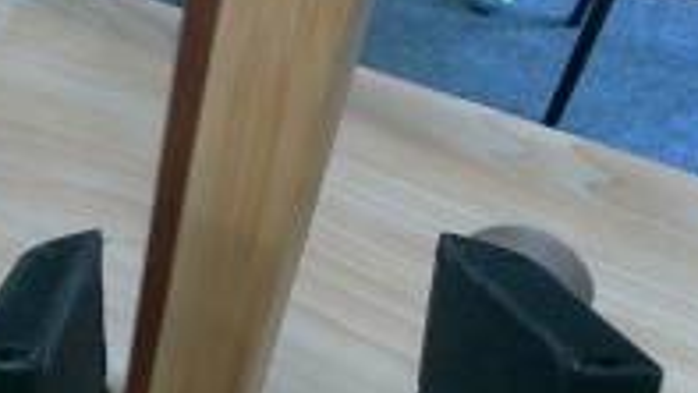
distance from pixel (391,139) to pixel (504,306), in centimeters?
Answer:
25.8 centimeters
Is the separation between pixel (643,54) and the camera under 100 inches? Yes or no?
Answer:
yes
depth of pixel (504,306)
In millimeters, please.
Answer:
89 millimeters
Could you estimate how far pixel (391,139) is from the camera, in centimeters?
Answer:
34.4 centimeters
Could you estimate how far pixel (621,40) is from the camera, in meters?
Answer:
1.447 meters
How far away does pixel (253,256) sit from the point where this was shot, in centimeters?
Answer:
12.7 centimeters
